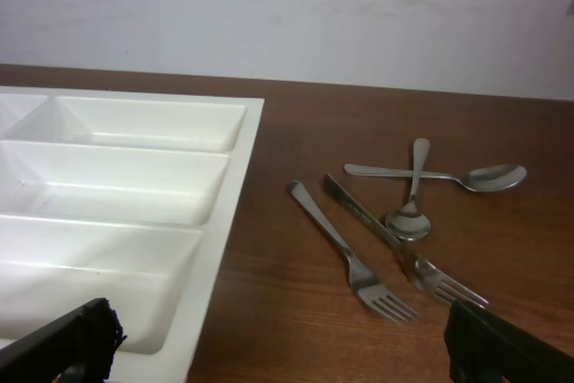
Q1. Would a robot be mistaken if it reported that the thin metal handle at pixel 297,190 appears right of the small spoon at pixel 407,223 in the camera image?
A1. Yes.

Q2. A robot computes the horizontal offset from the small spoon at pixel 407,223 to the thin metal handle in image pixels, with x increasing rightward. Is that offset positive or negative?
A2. Negative.

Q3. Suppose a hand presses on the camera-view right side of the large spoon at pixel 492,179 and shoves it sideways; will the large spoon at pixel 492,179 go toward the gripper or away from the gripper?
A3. Toward the gripper.

